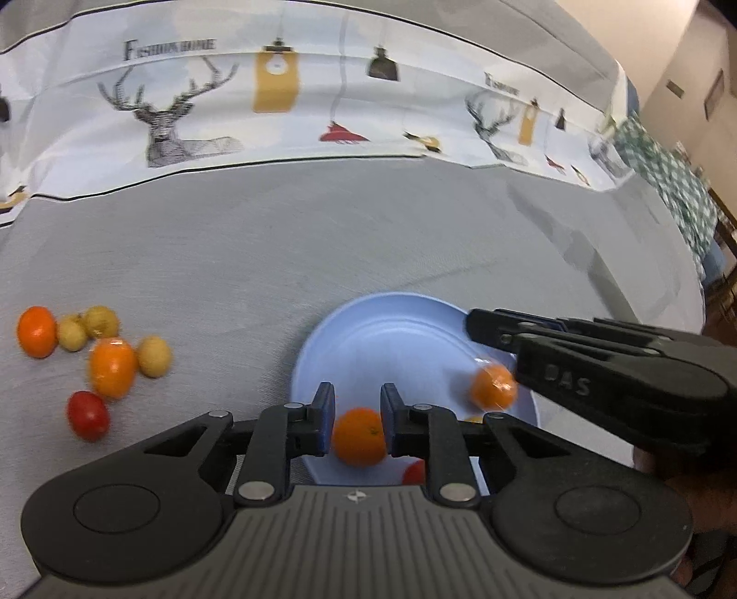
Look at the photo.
Operator: Estimate the distance that separates the point at (x=258, y=195) and the point at (x=193, y=457). (in inches) Digits only.
Robot: 12.7
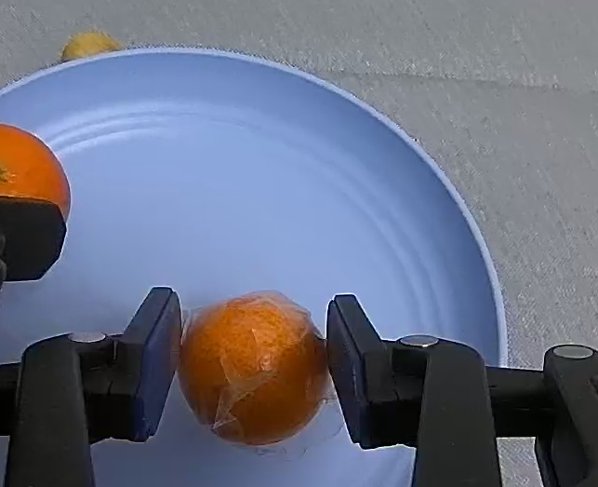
Operator: Estimate the distance that separates the point at (x=528, y=263) and the point at (x=2, y=174). (in inches) Digits only.
Robot: 7.1
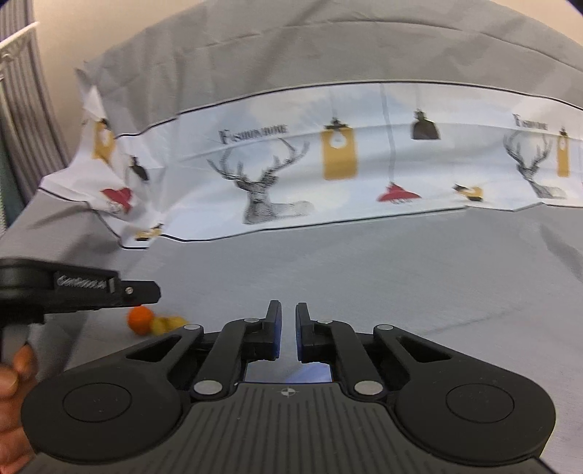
Operator: Estimate the distance that separates the point at (x=355, y=142) and the point at (x=258, y=88). (in inches) Digits only.
Robot: 8.1
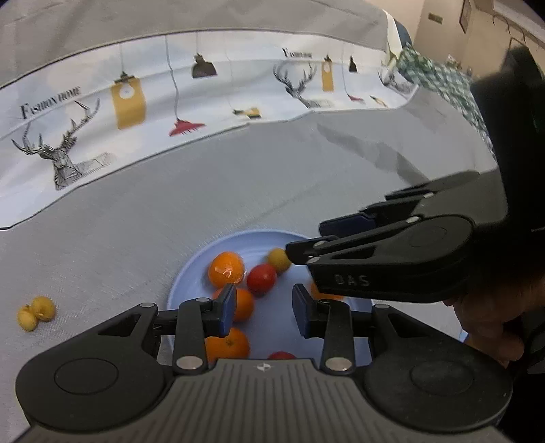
Operator: Estimate the distance that separates the point at (x=278, y=335) and the point at (x=411, y=123). (in inches) Digits only.
Robot: 34.5
